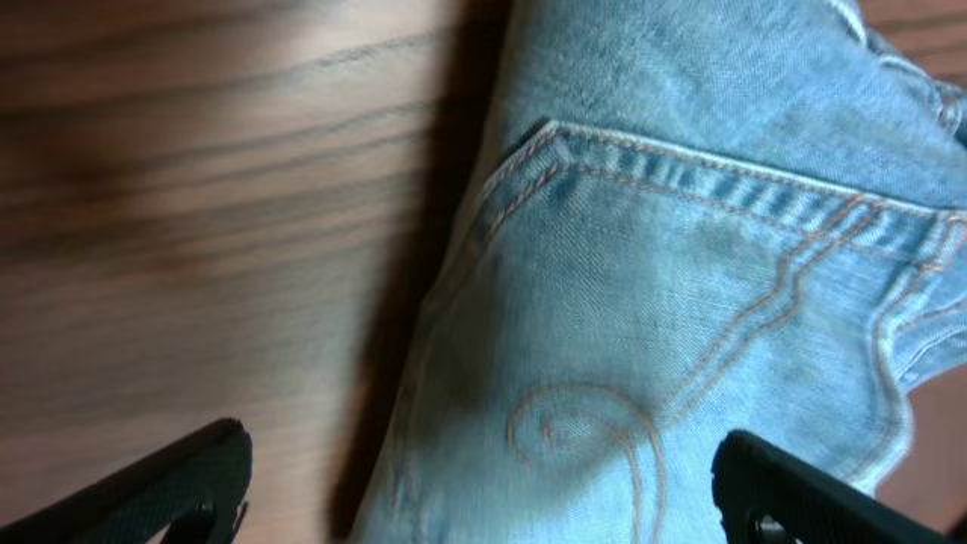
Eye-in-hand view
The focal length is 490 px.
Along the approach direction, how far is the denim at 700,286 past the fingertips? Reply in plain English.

The forward distance from the fingertips along the gripper's pointing direction to the denim at 700,286 is 77 millimeters.

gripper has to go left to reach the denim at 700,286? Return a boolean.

false

